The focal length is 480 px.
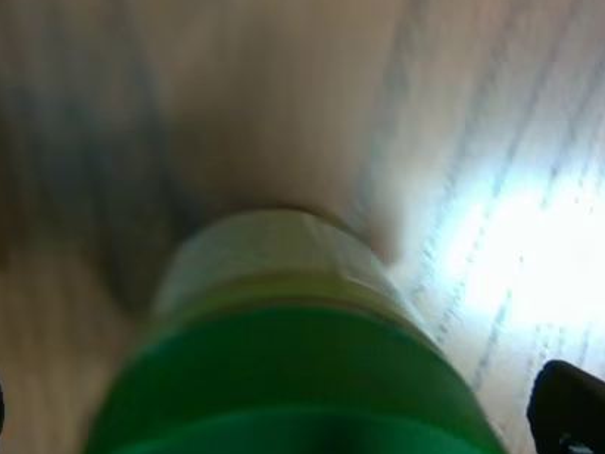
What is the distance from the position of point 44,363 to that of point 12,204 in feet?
0.157

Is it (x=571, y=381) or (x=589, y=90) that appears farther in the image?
(x=589, y=90)

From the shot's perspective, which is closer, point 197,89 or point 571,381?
point 571,381

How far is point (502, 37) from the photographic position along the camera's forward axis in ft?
0.402

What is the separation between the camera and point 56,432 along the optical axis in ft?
0.462

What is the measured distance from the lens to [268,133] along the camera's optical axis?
12.3 cm

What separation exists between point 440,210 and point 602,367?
7.4cm

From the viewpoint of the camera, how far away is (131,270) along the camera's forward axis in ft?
0.425

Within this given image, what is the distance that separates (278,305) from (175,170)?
7.0 cm

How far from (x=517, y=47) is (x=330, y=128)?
51mm

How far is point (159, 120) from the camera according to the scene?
0.393ft

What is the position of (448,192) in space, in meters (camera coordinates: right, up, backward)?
(0.039, 0.009, -0.132)

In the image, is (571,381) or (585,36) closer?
(571,381)

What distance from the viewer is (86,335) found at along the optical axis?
13.3cm

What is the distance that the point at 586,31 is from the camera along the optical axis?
0.407 feet

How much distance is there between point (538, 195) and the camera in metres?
0.134

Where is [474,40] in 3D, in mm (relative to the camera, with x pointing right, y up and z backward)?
(43, 47, -122)

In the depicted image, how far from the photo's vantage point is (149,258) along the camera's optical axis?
0.423ft

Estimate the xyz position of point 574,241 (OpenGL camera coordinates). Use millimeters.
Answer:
(76, -4, -139)

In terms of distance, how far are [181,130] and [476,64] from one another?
77 millimetres
